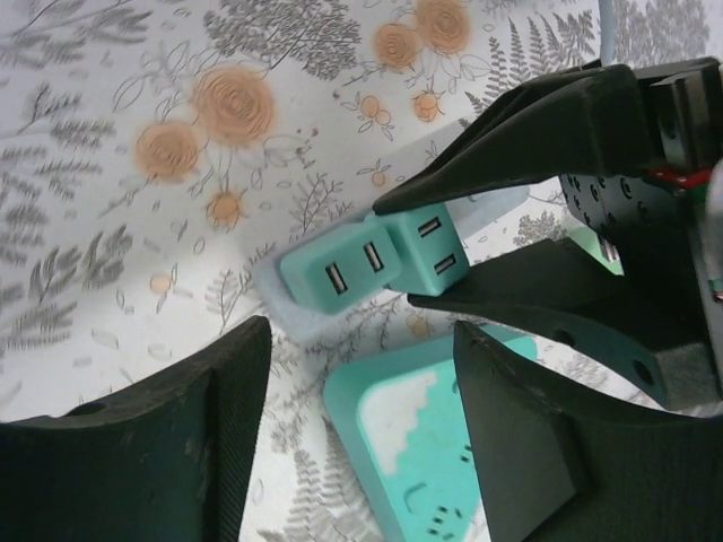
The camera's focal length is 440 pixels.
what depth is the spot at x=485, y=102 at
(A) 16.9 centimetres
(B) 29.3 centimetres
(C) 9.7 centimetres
(B)
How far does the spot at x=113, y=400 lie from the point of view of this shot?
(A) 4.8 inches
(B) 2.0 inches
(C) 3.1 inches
(C)
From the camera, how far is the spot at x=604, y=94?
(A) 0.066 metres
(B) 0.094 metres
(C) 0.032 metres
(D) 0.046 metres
(B)
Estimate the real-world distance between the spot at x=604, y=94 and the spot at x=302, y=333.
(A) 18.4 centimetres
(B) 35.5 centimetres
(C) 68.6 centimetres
(A)
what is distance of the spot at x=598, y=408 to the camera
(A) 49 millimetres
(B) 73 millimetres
(B)
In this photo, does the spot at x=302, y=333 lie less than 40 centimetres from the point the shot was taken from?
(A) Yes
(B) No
(A)
